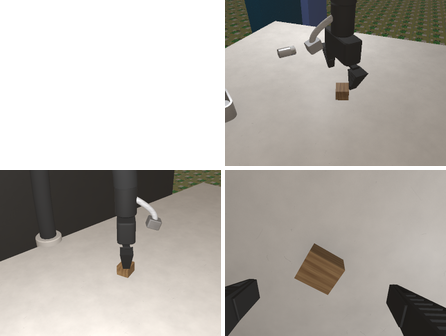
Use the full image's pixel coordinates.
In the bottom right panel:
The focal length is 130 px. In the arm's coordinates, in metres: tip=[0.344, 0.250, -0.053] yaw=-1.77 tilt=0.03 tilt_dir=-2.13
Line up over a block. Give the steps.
Block: pixel (321, 269)
Going straight down, the gripper lands at: (325, 273)
Error right in the image: about -0.004 m
Error up in the image: about 0.004 m
Image right, in the arm's axes = (cos(yaw), sin(yaw)) = (cos(-1.77), sin(-1.77)) = (-0.198, -0.980)
Image up, in the arm's axes = (-sin(yaw), cos(yaw)) = (0.980, -0.198)
Move = error right * image right + error up * image up = -0.004 * (-0.198, -0.980) + 0.004 * (0.980, -0.198) = (0.005, 0.003) m
New position = tip + move = (0.344, 0.250) + (0.005, 0.003) = (0.349, 0.253) m
Length of the move = sqrt(0.005^2 + 0.003^2) = 0.006 m
Lined up before the move (within 0.02 m)? 0.006 < 0.02, so yes
